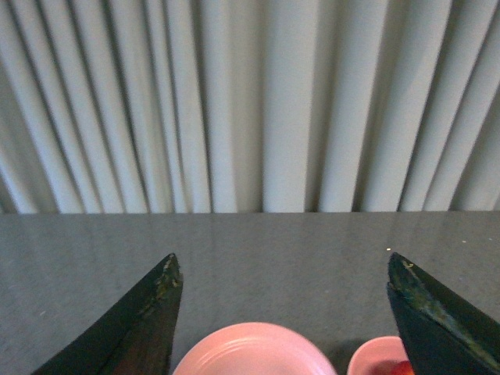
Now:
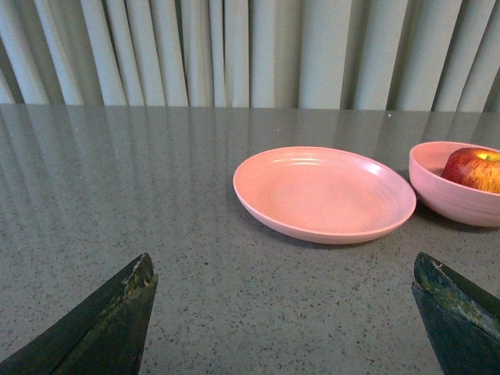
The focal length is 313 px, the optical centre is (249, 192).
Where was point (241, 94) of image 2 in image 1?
[201, 195]
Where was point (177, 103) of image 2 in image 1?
[136, 207]
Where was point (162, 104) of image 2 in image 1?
[120, 209]
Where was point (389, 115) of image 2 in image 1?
[354, 218]
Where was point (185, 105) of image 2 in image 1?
[144, 210]
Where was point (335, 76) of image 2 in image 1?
[298, 179]
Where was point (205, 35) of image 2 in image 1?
[160, 145]
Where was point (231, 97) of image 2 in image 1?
[191, 199]
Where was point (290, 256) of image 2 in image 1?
out of view
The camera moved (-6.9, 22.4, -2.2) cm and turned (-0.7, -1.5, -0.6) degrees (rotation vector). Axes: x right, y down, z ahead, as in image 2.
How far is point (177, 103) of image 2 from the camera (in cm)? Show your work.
In image 1: (136, 207)
Lens distortion: small
Without the rotation = (136, 207) rotated by (0.7, 1.5, 0.6) degrees = (145, 202)
Disparity in y = 202 − 103 = 99 px
Pixels from centre = 202 − 192 = 10 px
Depth = (focal length × move down − pixels from centre × move ahead) ÷ disparity = (313 × 22.4 − 10 × (-2.2)) ÷ 99 = (7011.2 − (-22)) ÷ 99 = 7033.2 ÷ 99 = 71.0 cm
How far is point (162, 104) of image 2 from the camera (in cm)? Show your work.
In image 1: (120, 209)
Lens distortion: small
Without the rotation = (120, 209) rotated by (0.7, 1.5, 0.6) degrees = (129, 204)
Disparity in y = 204 − 104 = 100 px
Pixels from centre = 204 − 192 = 12 px
Depth = (focal length × move down − pixels from centre × move ahead) ÷ disparity = (313 × 22.4 − 12 × (-2.2)) ÷ 100 = (7011.2 − (-26.4)) ÷ 100 = 7037.6 ÷ 100 = 70.4 cm
